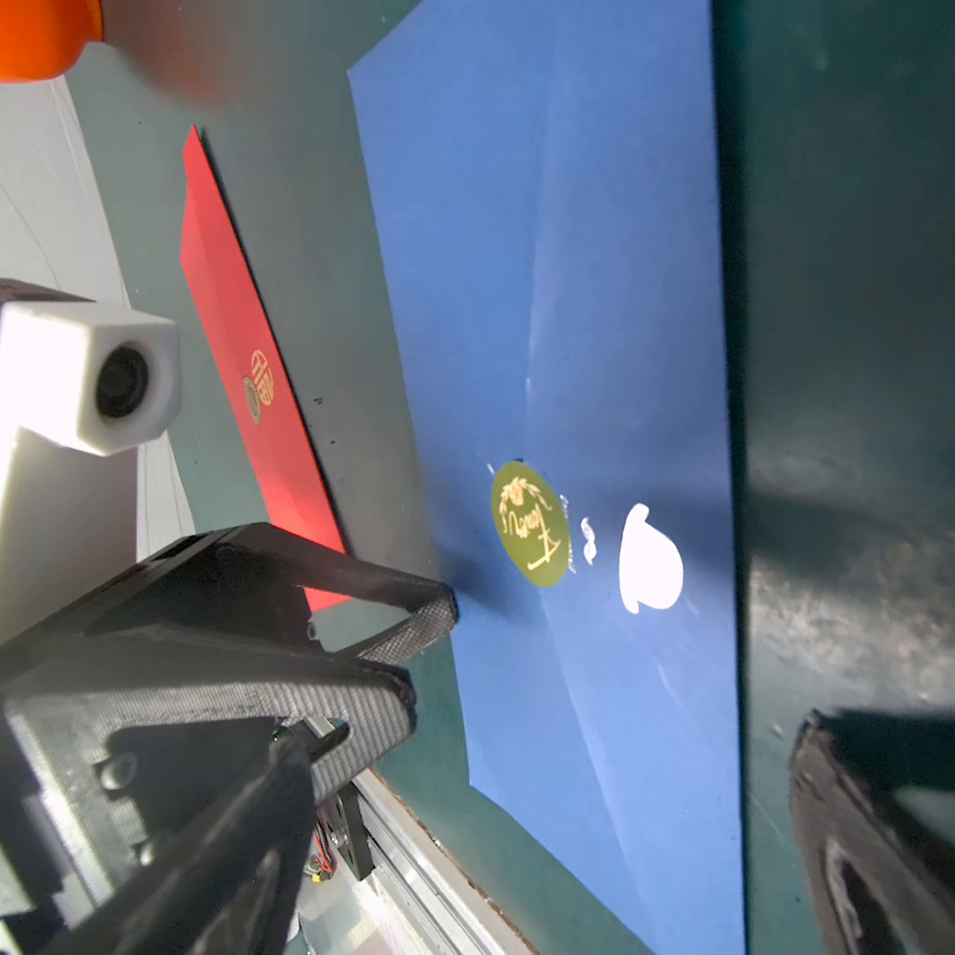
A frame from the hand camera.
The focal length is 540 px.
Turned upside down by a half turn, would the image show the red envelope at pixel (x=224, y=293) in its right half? Yes
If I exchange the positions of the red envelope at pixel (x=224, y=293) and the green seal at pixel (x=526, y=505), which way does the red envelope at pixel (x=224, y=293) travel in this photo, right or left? Right
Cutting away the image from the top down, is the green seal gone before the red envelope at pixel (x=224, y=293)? No
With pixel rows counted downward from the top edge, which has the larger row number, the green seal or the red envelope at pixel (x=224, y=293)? The green seal
